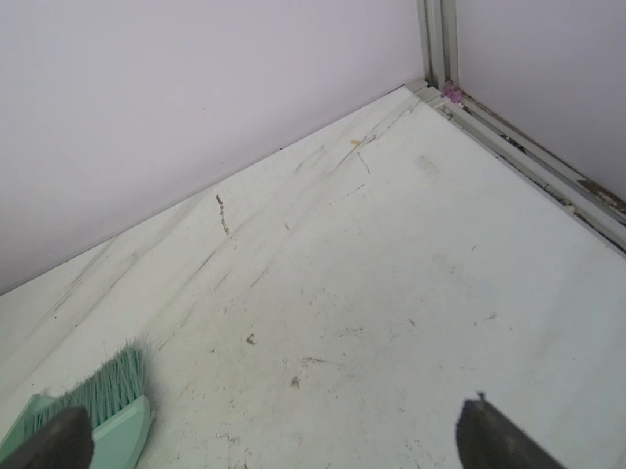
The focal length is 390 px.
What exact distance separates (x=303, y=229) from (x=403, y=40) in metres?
0.28

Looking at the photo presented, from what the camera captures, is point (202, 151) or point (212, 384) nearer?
point (212, 384)

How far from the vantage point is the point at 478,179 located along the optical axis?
39.0cm

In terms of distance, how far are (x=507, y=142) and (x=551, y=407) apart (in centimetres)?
25.3

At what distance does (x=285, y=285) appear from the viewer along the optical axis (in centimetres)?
37.5

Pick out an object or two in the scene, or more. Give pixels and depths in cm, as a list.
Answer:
- green brush [112,387]: 33.8 cm
- tiny lilac wad [451,92]: 53.2 cm

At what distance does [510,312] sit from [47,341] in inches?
17.79

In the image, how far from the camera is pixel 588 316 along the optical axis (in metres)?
0.30

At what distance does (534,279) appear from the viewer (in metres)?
0.32

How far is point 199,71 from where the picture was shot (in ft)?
1.41

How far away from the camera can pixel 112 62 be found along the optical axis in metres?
0.39

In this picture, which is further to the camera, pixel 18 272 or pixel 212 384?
pixel 18 272

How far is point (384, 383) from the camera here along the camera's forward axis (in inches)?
11.90

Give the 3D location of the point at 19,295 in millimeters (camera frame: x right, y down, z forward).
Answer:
(-380, 74, 470)

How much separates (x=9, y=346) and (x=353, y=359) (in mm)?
393

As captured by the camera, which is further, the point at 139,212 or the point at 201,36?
the point at 139,212

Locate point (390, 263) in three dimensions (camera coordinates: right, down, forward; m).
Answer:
(0.066, 0.022, 0.360)

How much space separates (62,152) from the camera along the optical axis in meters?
0.42
